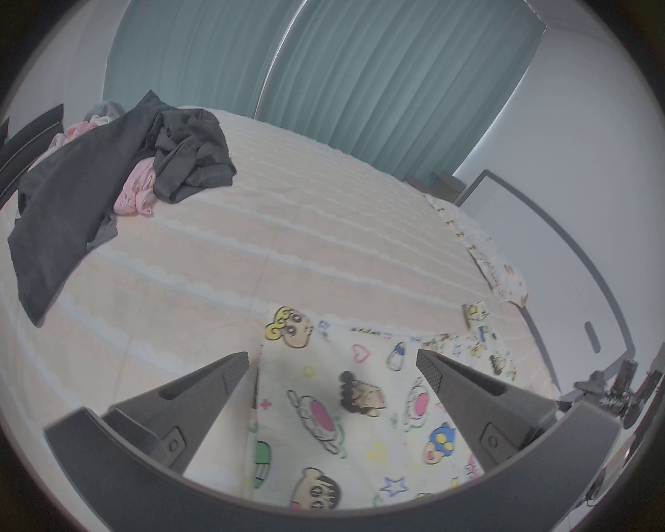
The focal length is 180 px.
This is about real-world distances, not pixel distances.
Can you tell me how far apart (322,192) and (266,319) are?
35.4 centimetres

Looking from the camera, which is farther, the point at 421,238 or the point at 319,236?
the point at 421,238

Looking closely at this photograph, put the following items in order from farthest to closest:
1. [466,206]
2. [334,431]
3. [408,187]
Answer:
[466,206] > [408,187] > [334,431]

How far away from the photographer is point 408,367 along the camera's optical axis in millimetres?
194

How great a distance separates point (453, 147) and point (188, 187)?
1.84m

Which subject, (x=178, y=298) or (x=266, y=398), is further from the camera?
(x=178, y=298)

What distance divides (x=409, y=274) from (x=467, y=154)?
66.18 inches

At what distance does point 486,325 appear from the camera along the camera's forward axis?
0.33 m

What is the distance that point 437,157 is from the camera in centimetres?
127.5

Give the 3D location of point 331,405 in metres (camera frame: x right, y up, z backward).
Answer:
(0.000, -0.120, -0.132)

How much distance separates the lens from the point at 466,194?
1132 mm

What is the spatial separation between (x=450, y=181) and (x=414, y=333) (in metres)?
1.57

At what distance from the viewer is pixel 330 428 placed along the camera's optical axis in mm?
117

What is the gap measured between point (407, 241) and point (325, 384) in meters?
0.40

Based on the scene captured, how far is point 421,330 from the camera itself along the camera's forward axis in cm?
24.6

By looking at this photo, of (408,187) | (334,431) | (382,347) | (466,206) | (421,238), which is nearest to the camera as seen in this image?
(334,431)

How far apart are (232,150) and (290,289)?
463mm

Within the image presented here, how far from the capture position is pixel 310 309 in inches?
7.89

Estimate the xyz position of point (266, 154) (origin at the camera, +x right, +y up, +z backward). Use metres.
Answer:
(-0.194, 0.335, -0.466)

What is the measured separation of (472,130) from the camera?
1.04 meters

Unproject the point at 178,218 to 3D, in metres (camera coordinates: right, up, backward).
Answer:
(-0.213, 0.067, -0.198)

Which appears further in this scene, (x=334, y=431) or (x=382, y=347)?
(x=382, y=347)

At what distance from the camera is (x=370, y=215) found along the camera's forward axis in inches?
17.80
